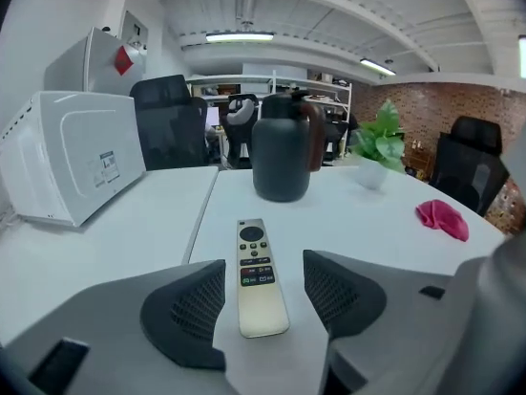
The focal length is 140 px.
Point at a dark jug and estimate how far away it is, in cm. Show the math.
Position in the image: (287, 142)
Edges: (288, 94), (288, 201)
Size in pixels = 201 − 94 = 107 px
Actual size ≈ 21.1 cm
Depth = focal length × actual size ÷ size in pixels = 140 × 21.1 ÷ 107 = 27.6 cm
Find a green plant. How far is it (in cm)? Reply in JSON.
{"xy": [381, 144], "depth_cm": 24.9}
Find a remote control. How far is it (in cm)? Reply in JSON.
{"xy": [263, 311], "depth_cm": 10.3}
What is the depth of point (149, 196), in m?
0.295
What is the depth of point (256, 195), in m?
0.335
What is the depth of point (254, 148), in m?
0.295
